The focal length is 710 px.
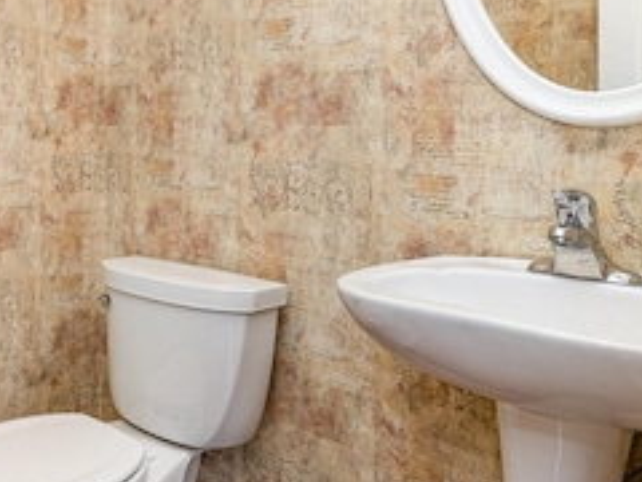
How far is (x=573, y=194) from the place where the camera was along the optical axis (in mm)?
1233

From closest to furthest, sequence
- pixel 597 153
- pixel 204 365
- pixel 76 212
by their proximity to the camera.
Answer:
pixel 597 153 → pixel 204 365 → pixel 76 212

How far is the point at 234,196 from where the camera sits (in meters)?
1.67

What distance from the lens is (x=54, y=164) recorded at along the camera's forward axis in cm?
173

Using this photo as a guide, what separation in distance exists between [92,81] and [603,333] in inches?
50.5

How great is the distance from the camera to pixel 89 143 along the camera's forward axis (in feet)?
5.93

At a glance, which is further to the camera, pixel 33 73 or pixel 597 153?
pixel 33 73

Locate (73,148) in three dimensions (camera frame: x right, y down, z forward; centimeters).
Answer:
(-65, -24, 177)

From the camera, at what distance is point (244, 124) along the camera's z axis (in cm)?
163

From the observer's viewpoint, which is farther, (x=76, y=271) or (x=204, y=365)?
(x=76, y=271)

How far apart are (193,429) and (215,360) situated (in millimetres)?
157

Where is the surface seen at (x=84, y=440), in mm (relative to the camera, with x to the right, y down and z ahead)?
(-477, 396, 1414)

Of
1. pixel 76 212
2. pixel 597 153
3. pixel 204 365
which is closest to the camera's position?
pixel 597 153

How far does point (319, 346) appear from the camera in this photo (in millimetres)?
1585

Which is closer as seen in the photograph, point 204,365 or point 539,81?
point 539,81

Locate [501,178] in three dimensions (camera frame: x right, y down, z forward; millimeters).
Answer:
(286, -116, 1333)

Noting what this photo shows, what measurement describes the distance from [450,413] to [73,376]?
38.1 inches

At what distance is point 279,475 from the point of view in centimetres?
169

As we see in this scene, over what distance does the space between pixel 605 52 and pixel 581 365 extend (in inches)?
21.9

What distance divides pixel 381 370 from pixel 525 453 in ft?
1.21

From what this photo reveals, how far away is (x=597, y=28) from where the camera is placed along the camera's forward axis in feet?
4.06

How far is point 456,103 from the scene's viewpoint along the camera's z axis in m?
1.35

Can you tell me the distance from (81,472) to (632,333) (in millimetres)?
902
